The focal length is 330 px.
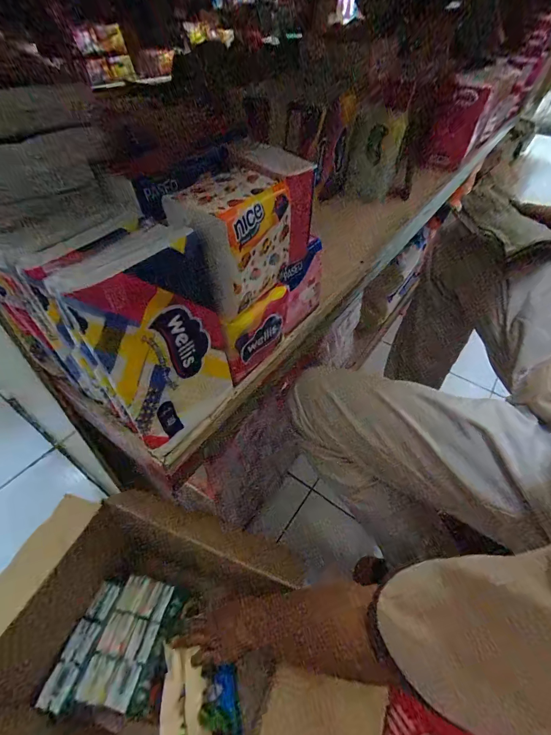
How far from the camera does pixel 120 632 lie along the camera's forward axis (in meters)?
0.55

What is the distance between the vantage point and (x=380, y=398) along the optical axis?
1.436 feet

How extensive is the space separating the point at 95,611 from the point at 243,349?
1.824 feet

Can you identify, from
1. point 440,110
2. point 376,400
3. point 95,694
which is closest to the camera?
point 376,400

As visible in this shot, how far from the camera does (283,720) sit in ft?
1.74

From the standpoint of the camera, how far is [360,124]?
2.084ft

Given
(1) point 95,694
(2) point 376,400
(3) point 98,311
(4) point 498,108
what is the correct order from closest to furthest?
(3) point 98,311 → (2) point 376,400 → (1) point 95,694 → (4) point 498,108

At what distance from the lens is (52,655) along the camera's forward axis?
523 mm

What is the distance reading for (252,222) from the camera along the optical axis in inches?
10.61

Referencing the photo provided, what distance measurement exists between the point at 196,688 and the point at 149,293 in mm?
642

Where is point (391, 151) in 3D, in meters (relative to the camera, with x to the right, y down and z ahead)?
(0.255, -0.475, 0.732)

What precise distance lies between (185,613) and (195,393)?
496 millimetres

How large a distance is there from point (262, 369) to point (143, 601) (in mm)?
503

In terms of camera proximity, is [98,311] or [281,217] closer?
[98,311]

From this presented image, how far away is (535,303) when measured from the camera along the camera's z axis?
1.612 feet

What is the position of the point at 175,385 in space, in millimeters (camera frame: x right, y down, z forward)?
(-91, 16, 302)

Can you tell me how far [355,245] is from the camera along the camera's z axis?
0.85m

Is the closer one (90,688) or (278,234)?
(278,234)

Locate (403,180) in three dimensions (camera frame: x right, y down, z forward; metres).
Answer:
(0.312, -0.454, 0.809)

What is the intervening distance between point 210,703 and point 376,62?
1.08m

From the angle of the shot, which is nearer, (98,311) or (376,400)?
(98,311)

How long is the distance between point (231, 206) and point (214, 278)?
55 millimetres

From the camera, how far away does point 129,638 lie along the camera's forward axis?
55.1 centimetres
